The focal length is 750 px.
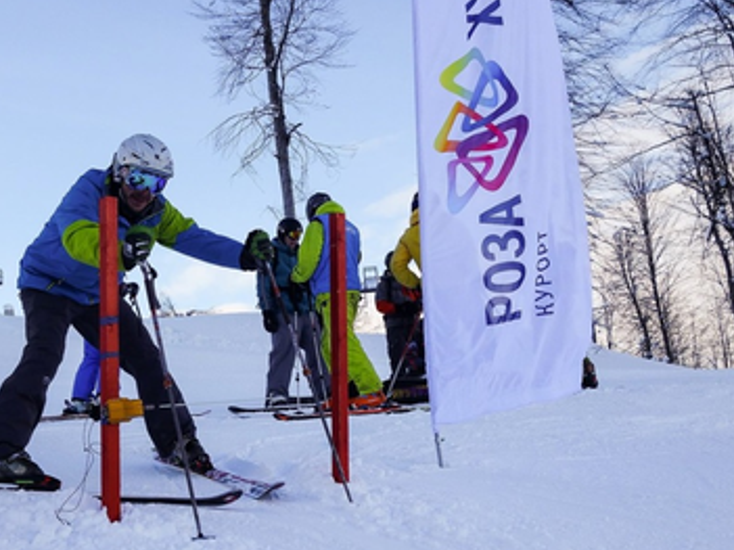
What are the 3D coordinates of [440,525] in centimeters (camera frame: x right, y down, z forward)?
(27, 96, 289)

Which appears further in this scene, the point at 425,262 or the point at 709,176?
the point at 709,176

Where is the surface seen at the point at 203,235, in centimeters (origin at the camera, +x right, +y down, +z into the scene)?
(-92, -22, 415)

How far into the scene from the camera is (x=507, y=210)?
3869 mm

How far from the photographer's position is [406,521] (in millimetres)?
2958

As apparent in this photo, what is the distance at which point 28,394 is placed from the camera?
324 cm

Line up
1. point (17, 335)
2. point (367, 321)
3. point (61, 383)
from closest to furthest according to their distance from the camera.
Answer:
point (61, 383) < point (17, 335) < point (367, 321)

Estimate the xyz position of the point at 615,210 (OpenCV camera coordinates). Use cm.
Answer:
(546, -141, 1806)

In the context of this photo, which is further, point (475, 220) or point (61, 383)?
point (61, 383)

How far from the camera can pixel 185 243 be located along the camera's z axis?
4.12 meters

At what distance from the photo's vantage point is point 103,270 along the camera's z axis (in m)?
2.92

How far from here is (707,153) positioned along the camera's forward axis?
22.9m

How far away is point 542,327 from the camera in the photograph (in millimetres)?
3950

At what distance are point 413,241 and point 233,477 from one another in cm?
413

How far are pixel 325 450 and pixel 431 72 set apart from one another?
7.00 ft

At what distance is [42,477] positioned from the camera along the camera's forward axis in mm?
3231

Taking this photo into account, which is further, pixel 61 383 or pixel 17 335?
pixel 17 335

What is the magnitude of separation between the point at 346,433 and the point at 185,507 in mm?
963

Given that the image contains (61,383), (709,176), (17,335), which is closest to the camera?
(61,383)

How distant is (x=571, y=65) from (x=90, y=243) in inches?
556

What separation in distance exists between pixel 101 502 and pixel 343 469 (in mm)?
1188

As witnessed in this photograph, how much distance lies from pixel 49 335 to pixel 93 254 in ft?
1.92

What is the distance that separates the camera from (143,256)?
3162mm
